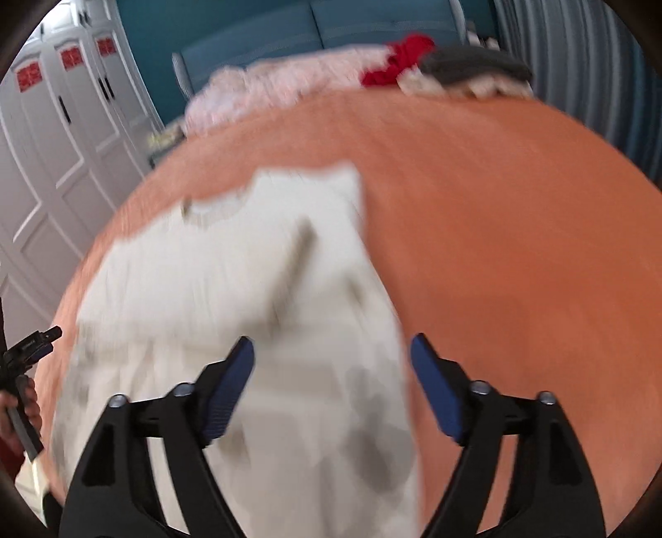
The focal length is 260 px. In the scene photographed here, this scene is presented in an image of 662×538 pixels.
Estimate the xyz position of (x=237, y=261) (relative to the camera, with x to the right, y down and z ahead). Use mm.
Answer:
(-105, -9, 276)

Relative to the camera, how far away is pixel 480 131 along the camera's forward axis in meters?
0.431

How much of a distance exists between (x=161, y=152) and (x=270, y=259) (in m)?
1.831

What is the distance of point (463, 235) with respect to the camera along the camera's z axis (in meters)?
0.253

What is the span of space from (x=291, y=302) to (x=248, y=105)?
3.861 feet

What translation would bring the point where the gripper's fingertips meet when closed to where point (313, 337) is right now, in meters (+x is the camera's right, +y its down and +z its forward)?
(-0.015, 0.016, 0.063)

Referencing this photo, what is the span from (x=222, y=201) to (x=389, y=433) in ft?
1.376

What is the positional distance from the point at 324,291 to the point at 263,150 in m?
0.517

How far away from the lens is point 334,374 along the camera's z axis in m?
0.169

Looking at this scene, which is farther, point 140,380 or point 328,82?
point 328,82

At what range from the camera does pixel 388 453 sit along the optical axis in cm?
12.3

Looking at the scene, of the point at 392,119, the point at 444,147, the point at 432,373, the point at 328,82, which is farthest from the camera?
the point at 328,82

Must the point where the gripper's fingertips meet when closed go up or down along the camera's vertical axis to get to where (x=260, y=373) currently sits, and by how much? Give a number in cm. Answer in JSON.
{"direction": "down", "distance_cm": 4.4}

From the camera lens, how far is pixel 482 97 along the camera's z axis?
614 mm

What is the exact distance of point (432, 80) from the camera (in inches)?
26.37

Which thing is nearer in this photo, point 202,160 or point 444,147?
point 444,147

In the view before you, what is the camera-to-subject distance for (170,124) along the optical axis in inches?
59.61

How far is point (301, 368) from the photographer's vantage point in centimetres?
17.7

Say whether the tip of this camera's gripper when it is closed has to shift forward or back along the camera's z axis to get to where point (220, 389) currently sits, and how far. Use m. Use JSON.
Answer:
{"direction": "back", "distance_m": 0.054}

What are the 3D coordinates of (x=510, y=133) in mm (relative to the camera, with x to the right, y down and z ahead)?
(410, -309, 411)

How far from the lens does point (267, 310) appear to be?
219 mm

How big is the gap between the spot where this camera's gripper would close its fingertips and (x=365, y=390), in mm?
57

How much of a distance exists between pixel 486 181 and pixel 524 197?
64mm

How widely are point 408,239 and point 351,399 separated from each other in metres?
0.180

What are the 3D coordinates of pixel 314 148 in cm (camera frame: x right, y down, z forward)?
(-3.4, -25.7, 50.0)

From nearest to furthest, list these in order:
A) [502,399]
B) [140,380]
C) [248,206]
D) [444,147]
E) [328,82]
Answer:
1. [502,399]
2. [140,380]
3. [248,206]
4. [444,147]
5. [328,82]
